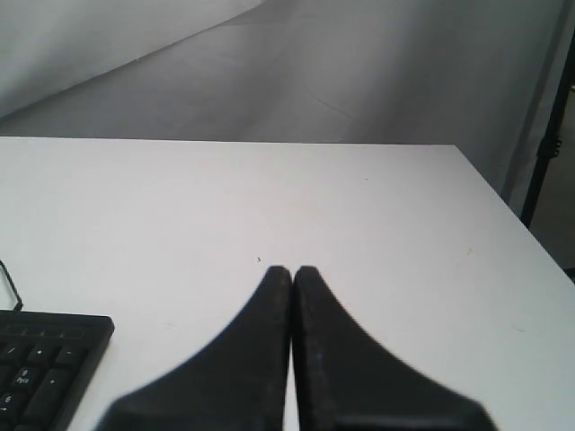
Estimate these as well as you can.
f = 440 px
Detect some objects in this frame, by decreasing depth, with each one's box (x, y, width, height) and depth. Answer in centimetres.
- black metal pole: [520, 32, 55, 195]; 86.0 cm
- black keyboard: [0, 312, 114, 119]; 29.9 cm

